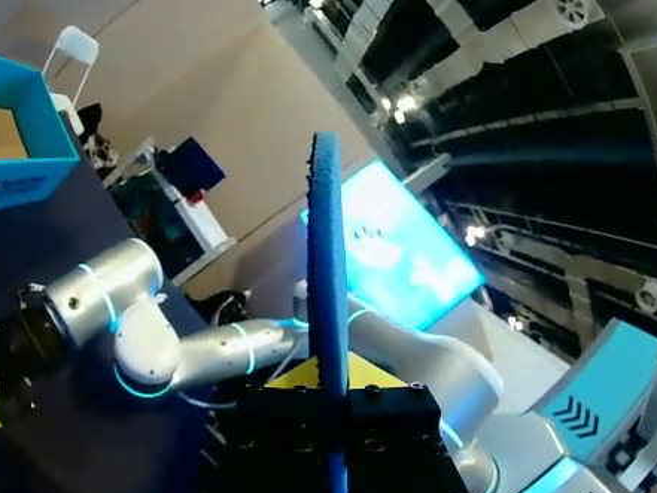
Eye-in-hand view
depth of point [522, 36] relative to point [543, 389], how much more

It's 1.24 meters farther away.

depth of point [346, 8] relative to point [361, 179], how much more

It's 3.50 meters farther away.

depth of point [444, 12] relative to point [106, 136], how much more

It's 1.81 meters farther away.

